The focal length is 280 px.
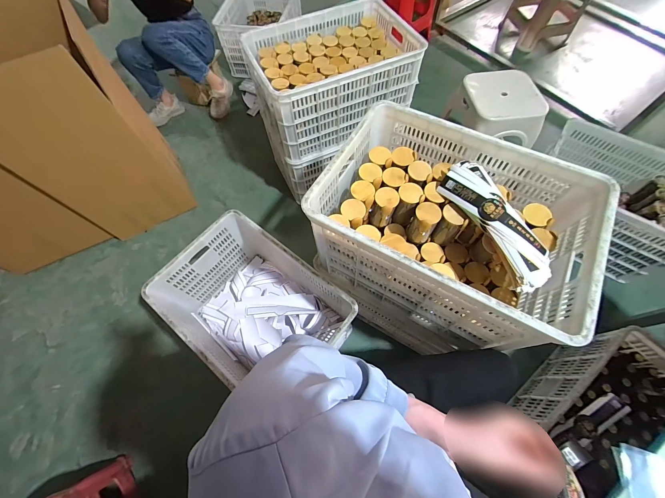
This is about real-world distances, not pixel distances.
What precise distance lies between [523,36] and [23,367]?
124.60 inches

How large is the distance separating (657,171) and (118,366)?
2516 mm

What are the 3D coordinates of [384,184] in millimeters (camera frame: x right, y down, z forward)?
(146, -182, 791)

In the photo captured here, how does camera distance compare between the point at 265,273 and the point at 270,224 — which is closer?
the point at 265,273

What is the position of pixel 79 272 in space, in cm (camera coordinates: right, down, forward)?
(-117.6, 10.9, 130.9)

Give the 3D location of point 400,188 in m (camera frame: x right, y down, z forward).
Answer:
(0.190, -0.169, 0.784)

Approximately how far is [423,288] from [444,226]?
0.229 metres

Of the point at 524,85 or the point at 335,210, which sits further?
the point at 524,85

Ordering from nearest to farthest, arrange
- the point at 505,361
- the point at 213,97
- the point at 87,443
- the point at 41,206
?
the point at 505,361
the point at 87,443
the point at 41,206
the point at 213,97

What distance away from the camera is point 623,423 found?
0.828m

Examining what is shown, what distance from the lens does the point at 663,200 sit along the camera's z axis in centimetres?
129.4

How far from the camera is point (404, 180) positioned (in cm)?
78.4

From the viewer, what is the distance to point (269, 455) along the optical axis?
161 mm

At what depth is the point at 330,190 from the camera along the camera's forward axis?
0.745 meters

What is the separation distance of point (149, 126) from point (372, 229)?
4.081ft

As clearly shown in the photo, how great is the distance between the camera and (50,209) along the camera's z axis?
4.200ft

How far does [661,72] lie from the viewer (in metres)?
1.505

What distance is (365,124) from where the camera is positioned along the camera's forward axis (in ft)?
2.396

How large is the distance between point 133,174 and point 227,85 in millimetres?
797

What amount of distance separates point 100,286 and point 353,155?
1297 mm

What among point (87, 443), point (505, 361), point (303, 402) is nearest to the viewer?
point (303, 402)

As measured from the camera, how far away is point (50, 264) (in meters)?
1.334

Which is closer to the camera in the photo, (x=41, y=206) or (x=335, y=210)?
(x=335, y=210)
